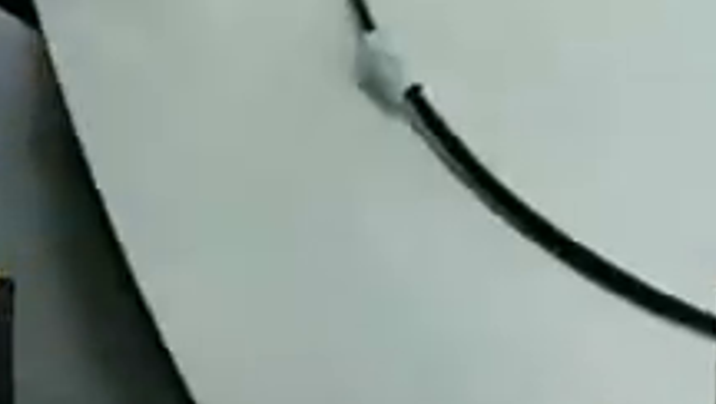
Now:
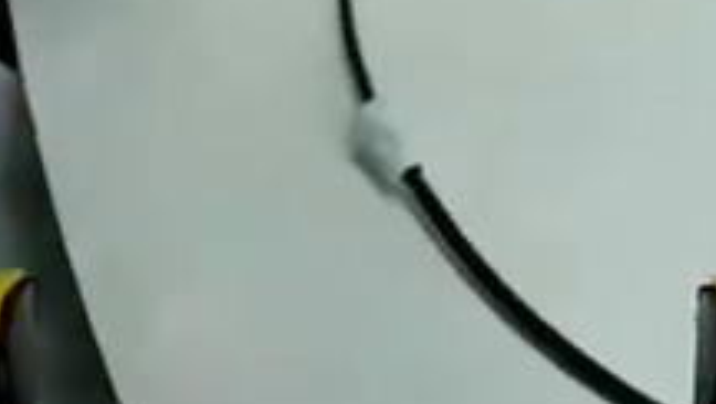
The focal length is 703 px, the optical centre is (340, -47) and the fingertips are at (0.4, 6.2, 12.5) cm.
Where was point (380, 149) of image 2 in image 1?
[383, 71]
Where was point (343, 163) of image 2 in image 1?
[352, 93]
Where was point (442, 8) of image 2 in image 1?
out of view
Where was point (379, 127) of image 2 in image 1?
[381, 53]
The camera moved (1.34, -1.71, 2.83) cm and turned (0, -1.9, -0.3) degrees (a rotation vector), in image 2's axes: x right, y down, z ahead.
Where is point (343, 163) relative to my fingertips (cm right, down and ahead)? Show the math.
Same point in image 1: (352, 93)
Lens distortion: too large to triangulate
Estimated depth ≈ 26.3 cm
Right of the camera ≈ 0.1 cm
Down from the camera ≈ 8.1 cm
From the fingertips = (right, down, depth) − fingertips = (0.1, 8.1, 26.3) − (0.4, 6.2, 12.5) = (-0.3, 1.9, 13.8) cm
Is that point where the fingertips would close? no
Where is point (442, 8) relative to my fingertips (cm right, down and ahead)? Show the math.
Same point in image 1: out of view, so can't triangulate
Estimated depth ≈ 31.6 cm
Right of the camera = (x − centre x) × depth ÷ focal length = (442 − 340) × 31.6 ÷ 703 = 4.6 cm
Down from the camera = (y − centre y) × depth ÷ focal length = (8 − (-47)) × 31.6 ÷ 703 = 2.5 cm
From the fingertips = (right, down, depth) − fingertips = (4.6, 2.5, 31.6) − (0.4, 6.2, 12.5) = (4.2, -3.7, 19.1) cm
Is that point where the fingertips would close? no
